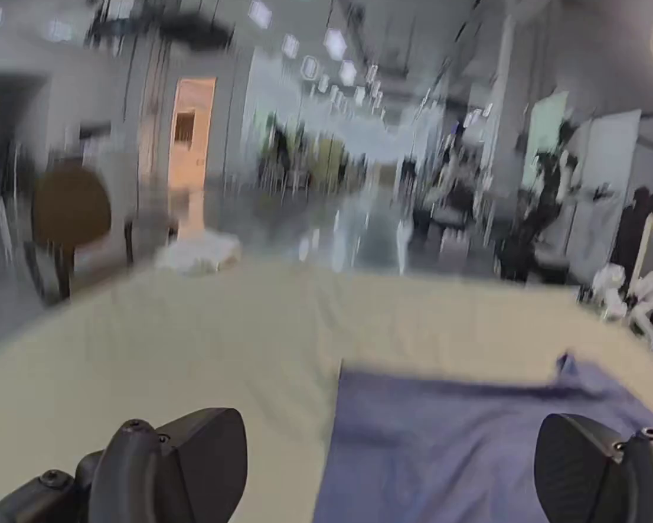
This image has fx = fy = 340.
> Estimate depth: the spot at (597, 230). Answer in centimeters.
252.0 cm from the camera.
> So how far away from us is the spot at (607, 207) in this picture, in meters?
Maybe 2.328 m.
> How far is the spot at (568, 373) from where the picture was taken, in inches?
It's 21.9 in away.
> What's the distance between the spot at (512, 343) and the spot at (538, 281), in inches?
My estimate is 89.8 in.
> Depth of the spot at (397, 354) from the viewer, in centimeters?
Estimated at 67.2 cm.
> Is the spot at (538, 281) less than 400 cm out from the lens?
yes
